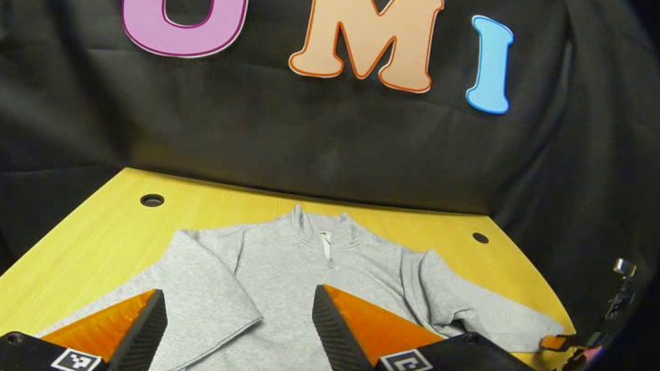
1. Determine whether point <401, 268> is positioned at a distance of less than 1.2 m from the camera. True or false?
true
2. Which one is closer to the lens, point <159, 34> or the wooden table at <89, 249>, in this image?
wooden table at <89, 249>
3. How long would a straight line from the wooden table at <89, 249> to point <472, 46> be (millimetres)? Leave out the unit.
929
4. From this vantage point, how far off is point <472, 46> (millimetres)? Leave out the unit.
579
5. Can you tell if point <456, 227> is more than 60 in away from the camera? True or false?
false
